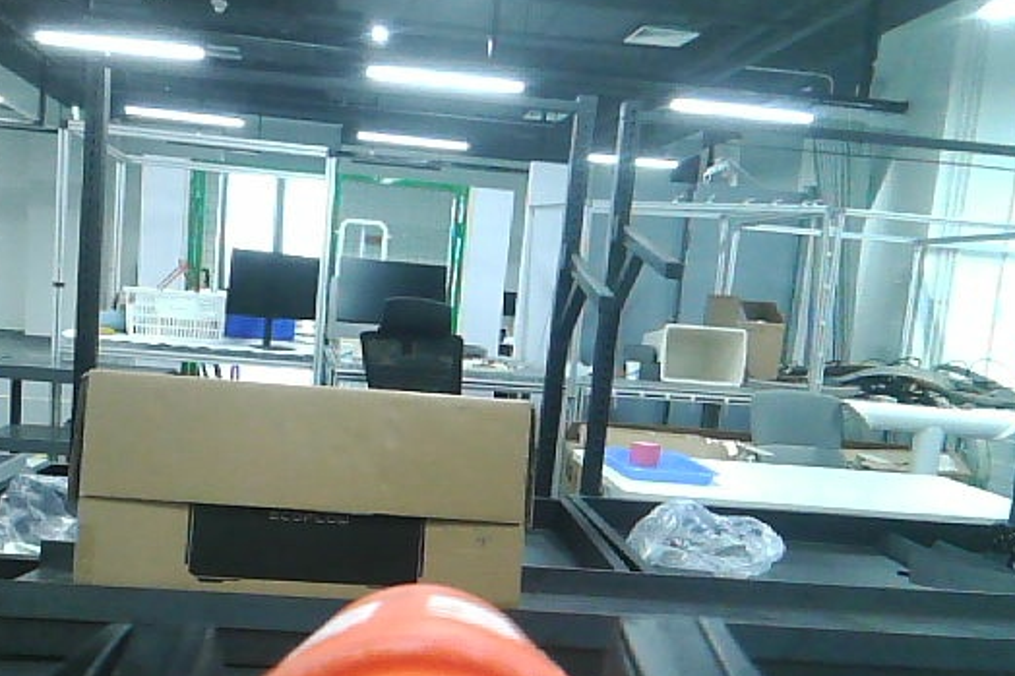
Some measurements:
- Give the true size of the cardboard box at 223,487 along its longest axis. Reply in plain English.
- Probably 447 mm.
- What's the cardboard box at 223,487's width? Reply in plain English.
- I'd say 211 mm.
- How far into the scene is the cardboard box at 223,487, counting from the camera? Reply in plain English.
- Maybe 965 mm.
